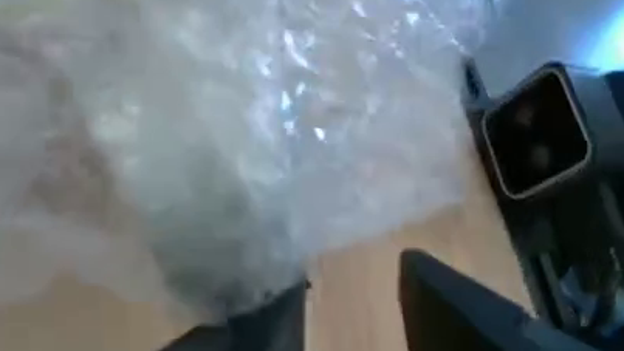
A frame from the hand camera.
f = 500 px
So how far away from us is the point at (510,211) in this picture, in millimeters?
Approximately 233 millimeters.
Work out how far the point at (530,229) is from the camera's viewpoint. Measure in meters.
Close to 0.232 meters.
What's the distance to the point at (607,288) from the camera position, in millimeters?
Approximately 220 millimeters.
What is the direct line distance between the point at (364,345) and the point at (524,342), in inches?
4.7 inches or so.
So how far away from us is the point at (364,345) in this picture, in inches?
7.0 inches.
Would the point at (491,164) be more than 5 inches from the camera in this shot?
yes
